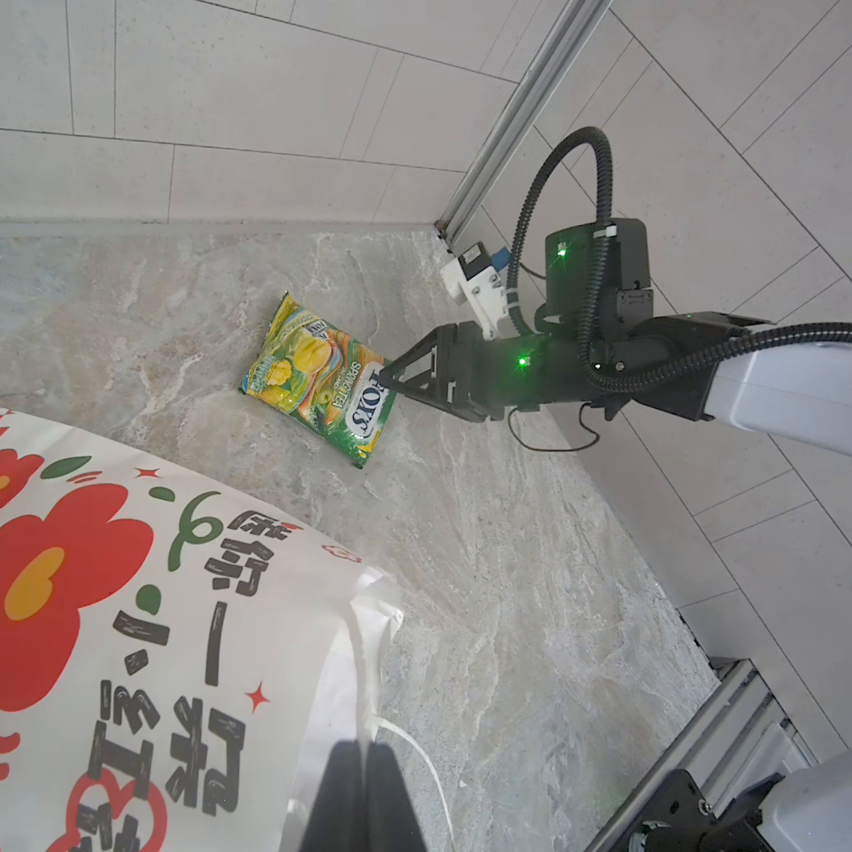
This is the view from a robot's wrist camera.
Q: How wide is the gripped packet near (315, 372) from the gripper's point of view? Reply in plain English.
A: Best guess: 15.1 centimeters.
